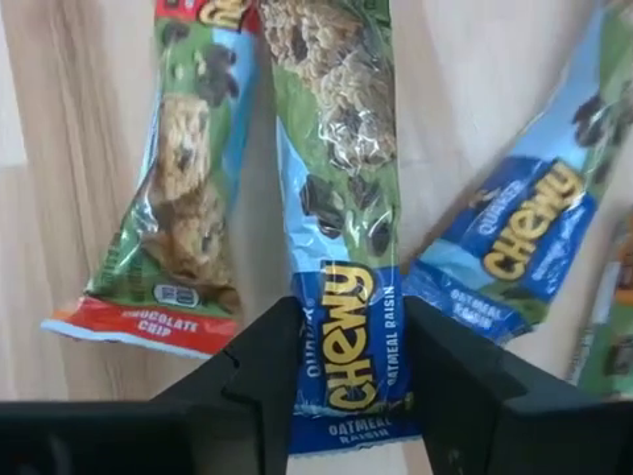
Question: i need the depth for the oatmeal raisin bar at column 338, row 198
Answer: The depth is 0.091 meters.

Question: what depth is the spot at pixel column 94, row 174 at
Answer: Roughly 0.121 meters from the viewpoint.

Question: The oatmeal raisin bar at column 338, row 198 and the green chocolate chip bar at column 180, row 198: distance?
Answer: I get 0.040 meters.

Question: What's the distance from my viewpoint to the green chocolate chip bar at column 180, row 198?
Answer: 0.103 meters from the camera.

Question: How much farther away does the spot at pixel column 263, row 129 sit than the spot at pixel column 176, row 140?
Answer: The spot at pixel column 263, row 129 sits 0.023 meters further back.

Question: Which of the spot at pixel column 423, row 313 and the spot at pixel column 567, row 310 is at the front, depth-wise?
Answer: The spot at pixel column 423, row 313, by the look of it.

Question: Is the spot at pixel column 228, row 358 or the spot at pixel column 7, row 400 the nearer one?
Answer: The spot at pixel column 228, row 358, it seems.

